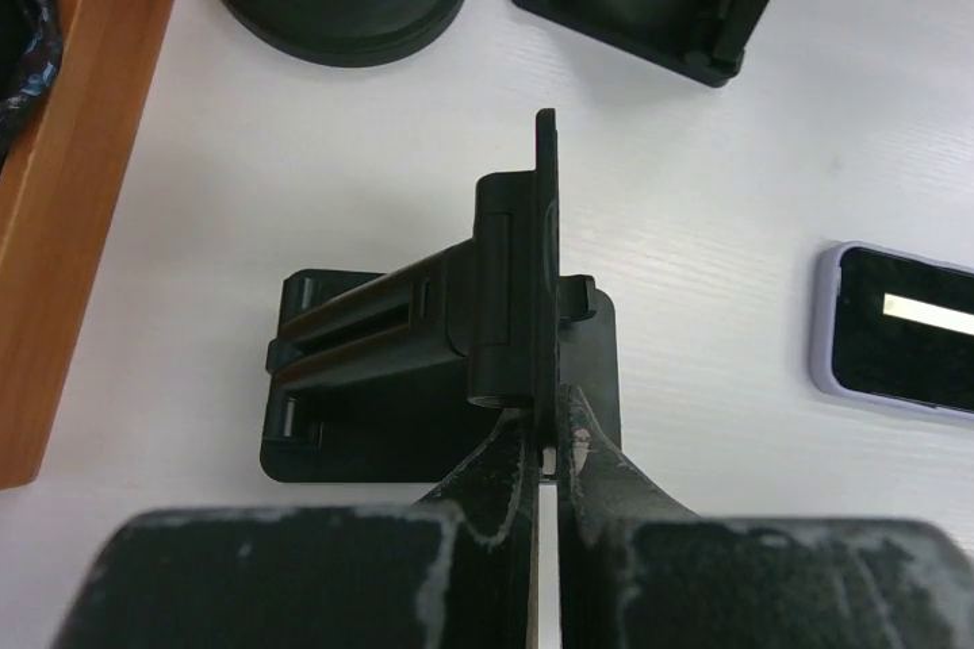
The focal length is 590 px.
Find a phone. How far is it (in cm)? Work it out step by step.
Location: (953, 341)
Edges: (936, 412), (964, 268)
Apparent span = sqrt((964 - 936)^2 + (412 - 268)^2) = 147 px
Physical span ≈ 7.5 cm
Depth = focal length * physical span / apparent span = 590 * 7.5 / 147 = 30.1 cm
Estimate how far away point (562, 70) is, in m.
0.268
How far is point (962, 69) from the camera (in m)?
0.319
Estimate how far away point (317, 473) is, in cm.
19.1
